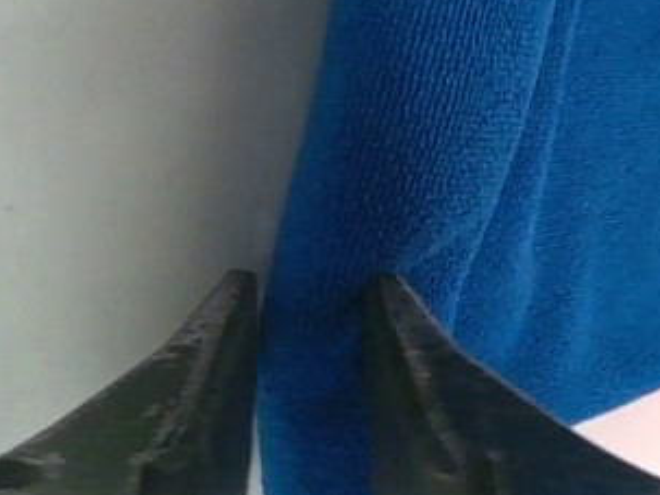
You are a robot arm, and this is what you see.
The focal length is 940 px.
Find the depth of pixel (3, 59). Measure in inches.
4.6 in
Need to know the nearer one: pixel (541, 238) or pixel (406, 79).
pixel (406, 79)
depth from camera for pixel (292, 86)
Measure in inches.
5.8 in
